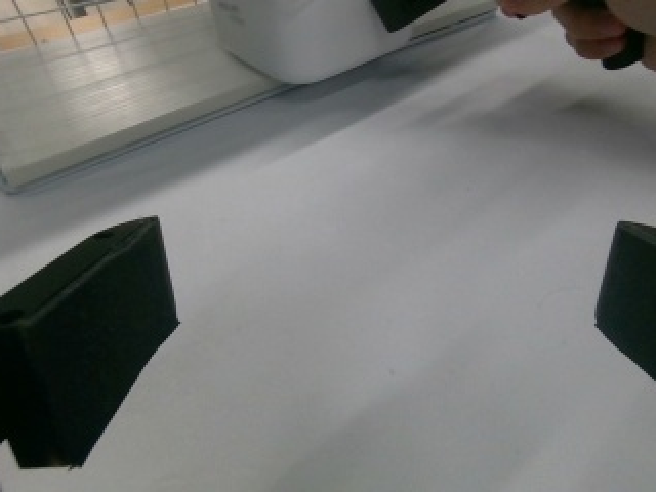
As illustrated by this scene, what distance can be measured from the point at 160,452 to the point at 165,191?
136mm

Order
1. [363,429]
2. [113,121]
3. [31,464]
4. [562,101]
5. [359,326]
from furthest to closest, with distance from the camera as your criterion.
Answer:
[562,101]
[113,121]
[359,326]
[363,429]
[31,464]

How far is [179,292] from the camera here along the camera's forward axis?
7.63 inches

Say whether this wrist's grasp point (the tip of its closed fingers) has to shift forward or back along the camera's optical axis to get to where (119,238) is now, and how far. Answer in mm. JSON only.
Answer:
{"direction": "back", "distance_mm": 29}

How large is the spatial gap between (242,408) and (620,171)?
23.3 centimetres

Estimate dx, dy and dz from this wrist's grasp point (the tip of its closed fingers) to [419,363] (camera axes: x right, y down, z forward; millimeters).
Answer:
(18, 42, 55)

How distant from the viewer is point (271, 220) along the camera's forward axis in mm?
222

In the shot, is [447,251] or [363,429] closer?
[363,429]

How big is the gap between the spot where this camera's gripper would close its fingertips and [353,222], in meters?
0.11

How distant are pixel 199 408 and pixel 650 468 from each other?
15.1cm

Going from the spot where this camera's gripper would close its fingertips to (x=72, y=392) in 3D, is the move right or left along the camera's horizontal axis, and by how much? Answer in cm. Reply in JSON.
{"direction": "left", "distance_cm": 5.4}

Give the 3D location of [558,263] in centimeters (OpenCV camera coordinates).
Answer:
(10.5, 0.8, 19.6)

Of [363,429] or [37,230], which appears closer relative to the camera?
[363,429]

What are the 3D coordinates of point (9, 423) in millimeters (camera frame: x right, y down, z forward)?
(-44, 24, 63)

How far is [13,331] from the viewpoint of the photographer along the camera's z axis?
0.06m

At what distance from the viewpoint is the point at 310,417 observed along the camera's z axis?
154 mm

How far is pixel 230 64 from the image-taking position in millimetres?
305

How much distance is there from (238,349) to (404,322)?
0.216ft

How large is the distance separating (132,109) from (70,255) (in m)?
0.22

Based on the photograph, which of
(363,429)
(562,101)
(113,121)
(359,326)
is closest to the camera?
(363,429)

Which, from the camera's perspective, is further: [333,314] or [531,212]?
[531,212]

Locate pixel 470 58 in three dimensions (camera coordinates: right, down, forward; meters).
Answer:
(0.110, -0.145, 0.337)

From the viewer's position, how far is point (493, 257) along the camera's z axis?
7.88 inches

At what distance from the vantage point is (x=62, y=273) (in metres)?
0.07

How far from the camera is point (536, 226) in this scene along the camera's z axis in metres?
0.21

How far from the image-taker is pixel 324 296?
0.19 m

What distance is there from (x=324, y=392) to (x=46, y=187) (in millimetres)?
192
